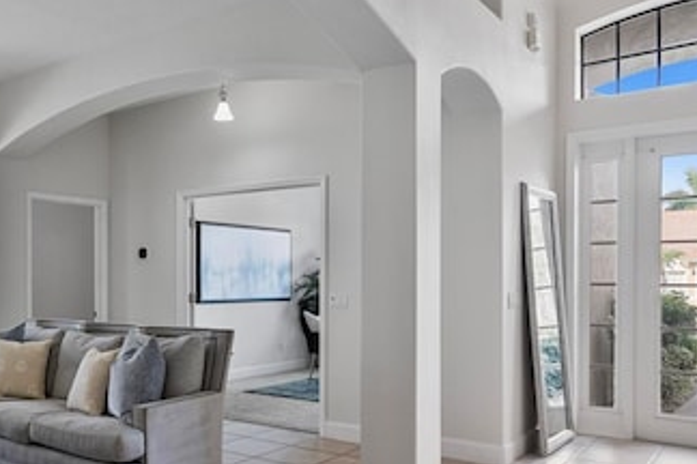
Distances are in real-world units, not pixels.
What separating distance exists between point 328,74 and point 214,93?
250cm

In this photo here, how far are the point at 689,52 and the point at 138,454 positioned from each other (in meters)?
4.83

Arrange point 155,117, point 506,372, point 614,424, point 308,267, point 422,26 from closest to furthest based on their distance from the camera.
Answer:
point 422,26 → point 506,372 → point 614,424 → point 155,117 → point 308,267

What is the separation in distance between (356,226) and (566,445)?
2.29m

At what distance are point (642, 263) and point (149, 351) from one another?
12.6 feet

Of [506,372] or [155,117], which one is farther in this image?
[155,117]

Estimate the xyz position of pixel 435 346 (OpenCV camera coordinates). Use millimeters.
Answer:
(459, 635, 3863)

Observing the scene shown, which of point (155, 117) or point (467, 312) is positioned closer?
point (467, 312)

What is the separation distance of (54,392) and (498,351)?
2.93 meters

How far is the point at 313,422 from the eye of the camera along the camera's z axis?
20.0 feet

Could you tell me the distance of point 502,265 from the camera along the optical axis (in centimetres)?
478

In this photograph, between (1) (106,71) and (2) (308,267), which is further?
(2) (308,267)

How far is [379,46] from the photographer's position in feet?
12.1

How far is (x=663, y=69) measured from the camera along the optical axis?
225 inches

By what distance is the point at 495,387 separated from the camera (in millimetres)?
4736

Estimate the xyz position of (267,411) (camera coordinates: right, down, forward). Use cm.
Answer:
(-79, 174, 659)

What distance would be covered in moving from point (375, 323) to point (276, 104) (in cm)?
303

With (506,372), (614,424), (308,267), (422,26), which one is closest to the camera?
(422,26)

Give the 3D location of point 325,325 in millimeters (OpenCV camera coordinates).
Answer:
(-200, 775, 5710)

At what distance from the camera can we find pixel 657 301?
18.3 ft

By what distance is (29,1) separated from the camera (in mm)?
4361

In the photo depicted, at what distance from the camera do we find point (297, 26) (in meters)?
4.43

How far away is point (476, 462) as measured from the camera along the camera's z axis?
474 centimetres
